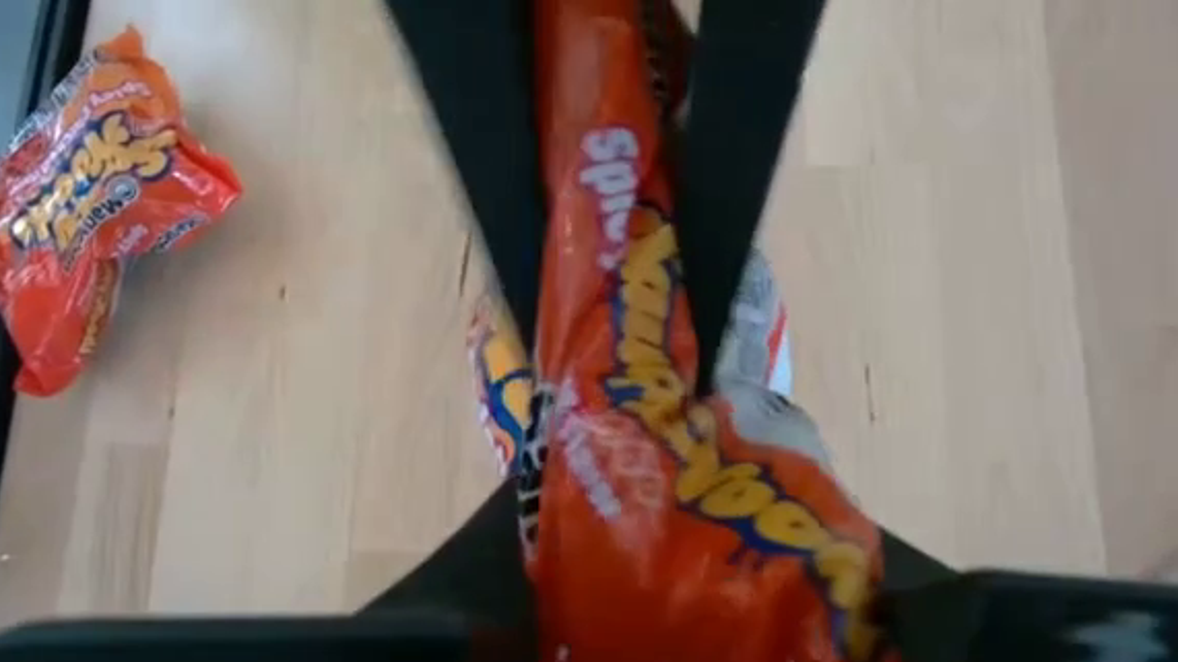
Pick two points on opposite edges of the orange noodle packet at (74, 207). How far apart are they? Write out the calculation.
Real size: about 7.1 cm
Opposite edges: (7, 147), (131, 259)
Apparent size = sqrt((131 - 7)^2 + (259 - 147)^2) = 167 px
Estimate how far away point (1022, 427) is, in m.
0.231
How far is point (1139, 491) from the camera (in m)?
0.221
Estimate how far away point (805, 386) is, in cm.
24.6
